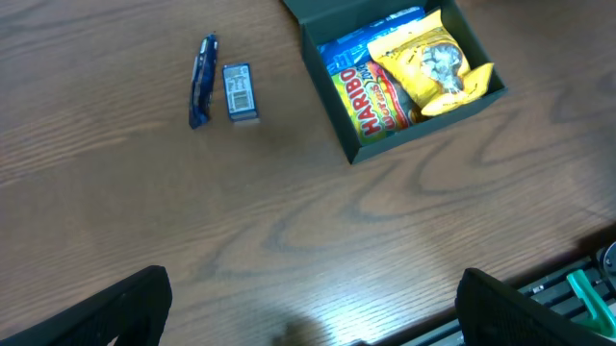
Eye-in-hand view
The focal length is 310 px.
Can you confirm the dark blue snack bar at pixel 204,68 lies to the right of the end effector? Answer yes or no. no
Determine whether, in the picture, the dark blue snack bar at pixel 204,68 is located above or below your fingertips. above
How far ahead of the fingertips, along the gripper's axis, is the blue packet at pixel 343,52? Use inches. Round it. around 15 in
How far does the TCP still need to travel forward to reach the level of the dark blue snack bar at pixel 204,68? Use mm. around 389 mm
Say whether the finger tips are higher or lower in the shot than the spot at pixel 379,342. higher
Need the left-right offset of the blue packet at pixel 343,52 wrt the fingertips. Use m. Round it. right 0.04 m
